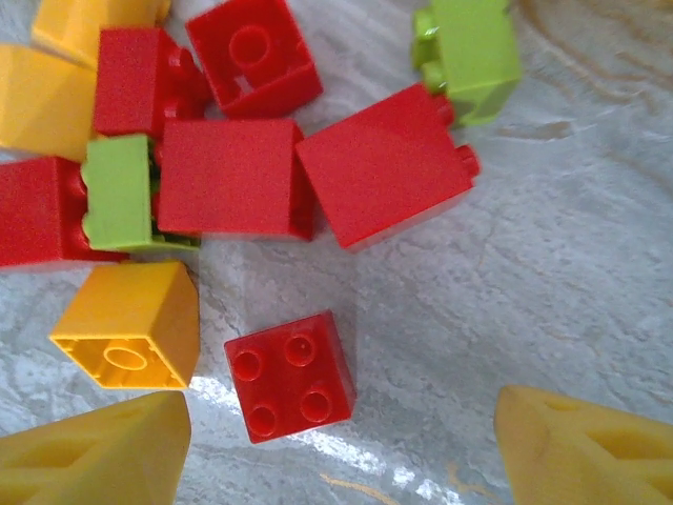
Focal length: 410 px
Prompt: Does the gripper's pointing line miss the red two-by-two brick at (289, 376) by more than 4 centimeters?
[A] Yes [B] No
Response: [B] No

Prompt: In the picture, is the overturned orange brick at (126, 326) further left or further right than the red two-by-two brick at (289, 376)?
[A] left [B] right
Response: [A] left

